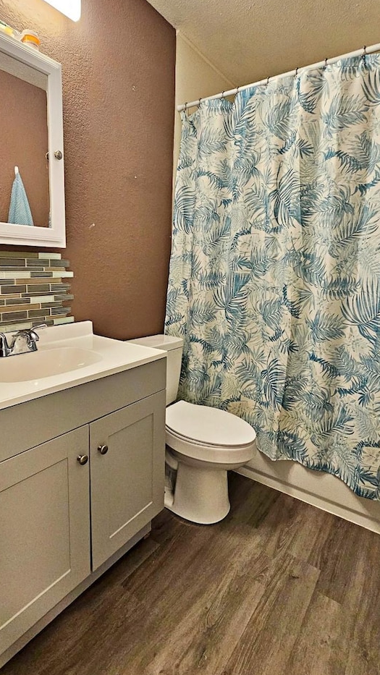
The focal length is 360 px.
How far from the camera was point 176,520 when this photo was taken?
5.68 feet

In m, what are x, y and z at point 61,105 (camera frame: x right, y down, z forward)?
(-0.50, -0.92, 1.35)

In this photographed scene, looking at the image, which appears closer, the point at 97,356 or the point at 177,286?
the point at 97,356

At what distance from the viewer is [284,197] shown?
1664mm

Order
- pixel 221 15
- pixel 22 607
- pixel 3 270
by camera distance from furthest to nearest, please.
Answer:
pixel 221 15, pixel 3 270, pixel 22 607

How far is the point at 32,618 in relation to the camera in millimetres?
1075

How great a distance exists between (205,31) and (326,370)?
6.08 ft

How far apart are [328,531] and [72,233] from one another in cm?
175

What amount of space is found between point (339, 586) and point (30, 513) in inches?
46.2

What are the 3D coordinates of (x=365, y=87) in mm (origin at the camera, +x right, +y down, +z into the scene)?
(715, -1025, 1424)

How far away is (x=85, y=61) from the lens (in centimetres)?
142

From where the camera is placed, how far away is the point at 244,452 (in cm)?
159

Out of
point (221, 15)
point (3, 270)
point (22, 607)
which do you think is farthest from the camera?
point (221, 15)

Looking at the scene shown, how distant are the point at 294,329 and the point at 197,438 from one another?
0.68 meters

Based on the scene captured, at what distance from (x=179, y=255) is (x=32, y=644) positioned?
1.70 m

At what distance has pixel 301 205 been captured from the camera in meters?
1.63

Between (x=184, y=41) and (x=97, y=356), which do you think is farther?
(x=184, y=41)

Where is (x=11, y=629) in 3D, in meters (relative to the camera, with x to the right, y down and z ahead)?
(-0.48, 0.78, 1.02)

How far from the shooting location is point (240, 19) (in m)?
1.68

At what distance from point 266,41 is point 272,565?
251 centimetres

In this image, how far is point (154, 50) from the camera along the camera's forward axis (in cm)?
173

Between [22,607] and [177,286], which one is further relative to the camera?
[177,286]

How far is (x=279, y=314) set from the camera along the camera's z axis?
5.76 ft
